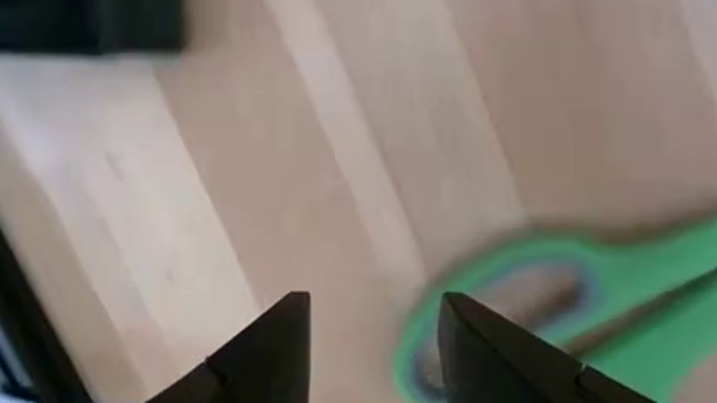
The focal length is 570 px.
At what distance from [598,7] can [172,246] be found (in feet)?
0.482

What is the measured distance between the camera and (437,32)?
0.150 meters

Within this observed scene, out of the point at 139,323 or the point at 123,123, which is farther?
the point at 139,323

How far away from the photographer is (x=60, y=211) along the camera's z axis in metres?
0.204

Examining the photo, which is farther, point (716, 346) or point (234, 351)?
point (716, 346)

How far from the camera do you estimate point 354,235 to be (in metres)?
0.173

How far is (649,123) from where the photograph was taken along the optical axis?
0.142m

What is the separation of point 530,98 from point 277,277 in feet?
0.310

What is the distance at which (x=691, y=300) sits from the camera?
5.71 inches

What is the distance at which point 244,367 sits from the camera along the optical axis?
0.070 m

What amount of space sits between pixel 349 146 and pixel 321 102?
15mm

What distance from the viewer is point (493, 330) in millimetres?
86

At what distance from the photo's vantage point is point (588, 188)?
0.492ft

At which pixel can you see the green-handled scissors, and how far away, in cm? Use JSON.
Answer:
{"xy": [602, 293], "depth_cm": 15.0}

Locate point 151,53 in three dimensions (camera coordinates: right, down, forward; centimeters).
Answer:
(-6.0, -4.3, 16.3)

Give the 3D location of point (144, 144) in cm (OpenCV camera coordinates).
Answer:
(-7.2, -1.9, 18.6)

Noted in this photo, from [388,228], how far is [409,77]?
4.4cm

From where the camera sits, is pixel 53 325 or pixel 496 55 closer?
pixel 496 55
